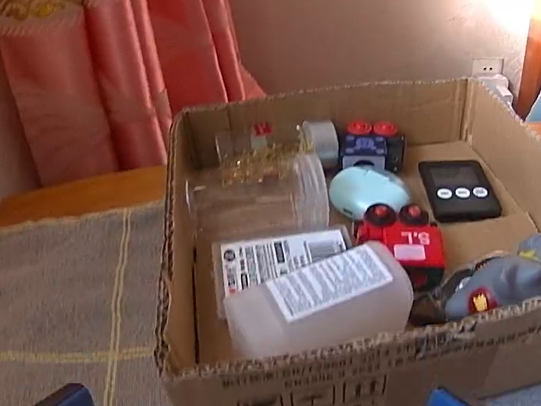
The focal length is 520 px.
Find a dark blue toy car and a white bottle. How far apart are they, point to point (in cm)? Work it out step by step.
Dark blue toy car: pixel (368, 148), depth ≈ 38.1 cm
White bottle: pixel (316, 304), depth ≈ 23.1 cm
Offset in the image plane ≈ 12.1 cm
Depth offset = 38.1 - 23.1 = 15.0 cm
Distance = √(offset in the image plane² + depth offset²) = √(12.1² + 15.0²) = 19.3 cm
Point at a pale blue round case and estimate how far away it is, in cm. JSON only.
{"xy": [368, 191], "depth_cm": 35.0}
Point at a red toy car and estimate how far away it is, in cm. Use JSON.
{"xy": [403, 240], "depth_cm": 29.8}
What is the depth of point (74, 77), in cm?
47.2
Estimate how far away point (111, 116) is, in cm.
52.2
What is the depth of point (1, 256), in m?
0.392
